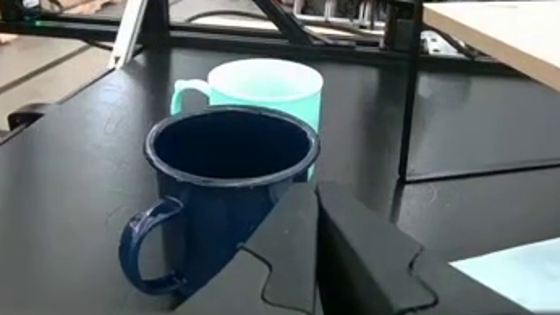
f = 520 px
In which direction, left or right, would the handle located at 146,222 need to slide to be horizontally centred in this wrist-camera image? right
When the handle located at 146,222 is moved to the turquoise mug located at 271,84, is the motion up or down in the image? up
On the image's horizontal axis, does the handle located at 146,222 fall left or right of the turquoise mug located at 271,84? left
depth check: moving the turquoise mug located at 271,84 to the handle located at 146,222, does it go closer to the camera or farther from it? closer
